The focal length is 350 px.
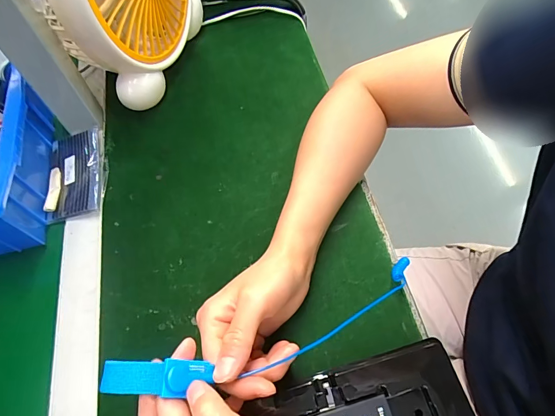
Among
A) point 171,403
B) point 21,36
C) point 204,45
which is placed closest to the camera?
point 171,403

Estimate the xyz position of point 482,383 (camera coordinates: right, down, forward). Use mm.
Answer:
(232, 198, 400)

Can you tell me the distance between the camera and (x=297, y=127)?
449 mm

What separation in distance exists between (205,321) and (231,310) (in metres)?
0.02

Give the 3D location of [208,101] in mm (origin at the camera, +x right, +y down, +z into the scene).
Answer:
(-92, -142, 468)

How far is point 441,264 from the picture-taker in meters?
0.49

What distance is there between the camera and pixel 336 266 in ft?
1.17

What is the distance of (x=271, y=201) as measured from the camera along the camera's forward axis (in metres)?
0.40

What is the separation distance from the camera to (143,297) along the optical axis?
0.35m

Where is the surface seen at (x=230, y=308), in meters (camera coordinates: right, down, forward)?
(-0.035, 0.076, 0.265)

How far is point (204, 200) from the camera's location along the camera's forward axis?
399mm

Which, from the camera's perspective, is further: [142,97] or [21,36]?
[142,97]

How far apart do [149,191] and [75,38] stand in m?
0.17

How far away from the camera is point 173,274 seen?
36.0 cm

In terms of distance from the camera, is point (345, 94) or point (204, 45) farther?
point (204, 45)

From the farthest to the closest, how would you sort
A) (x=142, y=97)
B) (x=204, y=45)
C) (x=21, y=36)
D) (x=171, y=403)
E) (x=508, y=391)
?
(x=204, y=45)
(x=142, y=97)
(x=508, y=391)
(x=21, y=36)
(x=171, y=403)

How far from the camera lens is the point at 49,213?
386 millimetres

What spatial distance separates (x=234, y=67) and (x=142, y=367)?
0.41 m

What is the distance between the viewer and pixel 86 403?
30.2 cm

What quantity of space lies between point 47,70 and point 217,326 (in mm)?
320

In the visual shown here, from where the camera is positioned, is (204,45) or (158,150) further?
(204,45)

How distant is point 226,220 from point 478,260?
1.166ft

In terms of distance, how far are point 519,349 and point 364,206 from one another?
0.20 m
